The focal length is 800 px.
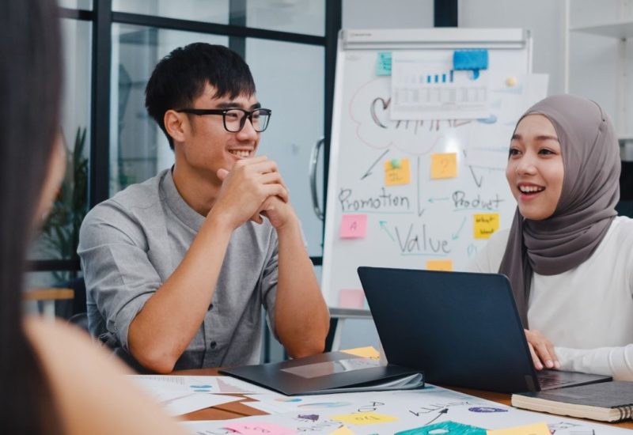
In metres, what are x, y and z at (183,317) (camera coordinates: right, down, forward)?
(-0.26, 0.20, 1.59)

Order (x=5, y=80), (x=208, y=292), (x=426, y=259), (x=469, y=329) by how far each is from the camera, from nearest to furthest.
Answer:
(x=5, y=80), (x=469, y=329), (x=208, y=292), (x=426, y=259)

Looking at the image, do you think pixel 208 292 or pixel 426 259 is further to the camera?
pixel 426 259

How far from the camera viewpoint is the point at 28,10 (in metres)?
0.30

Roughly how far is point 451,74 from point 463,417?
2.14m

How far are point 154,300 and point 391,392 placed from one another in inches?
20.8

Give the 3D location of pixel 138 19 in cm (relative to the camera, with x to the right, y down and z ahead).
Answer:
(-76, -84, 340)

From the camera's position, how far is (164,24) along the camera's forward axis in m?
3.47

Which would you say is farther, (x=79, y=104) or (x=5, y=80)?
(x=79, y=104)

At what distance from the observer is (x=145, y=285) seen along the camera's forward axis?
1.67 meters

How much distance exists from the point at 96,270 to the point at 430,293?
0.77 meters

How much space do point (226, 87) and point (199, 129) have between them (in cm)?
12

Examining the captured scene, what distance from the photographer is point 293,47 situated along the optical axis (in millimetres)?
3900

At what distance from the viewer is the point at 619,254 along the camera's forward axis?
1.77 meters

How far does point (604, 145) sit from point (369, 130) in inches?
50.6

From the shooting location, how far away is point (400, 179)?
3066 millimetres

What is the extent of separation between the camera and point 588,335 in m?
1.77

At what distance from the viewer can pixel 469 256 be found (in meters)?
2.99

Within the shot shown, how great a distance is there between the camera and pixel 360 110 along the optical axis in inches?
123

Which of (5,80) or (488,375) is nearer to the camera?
(5,80)

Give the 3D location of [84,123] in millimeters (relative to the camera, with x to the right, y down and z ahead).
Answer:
(-965, -390, 3322)

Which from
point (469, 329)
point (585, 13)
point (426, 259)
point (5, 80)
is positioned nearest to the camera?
point (5, 80)

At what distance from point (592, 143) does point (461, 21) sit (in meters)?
2.48
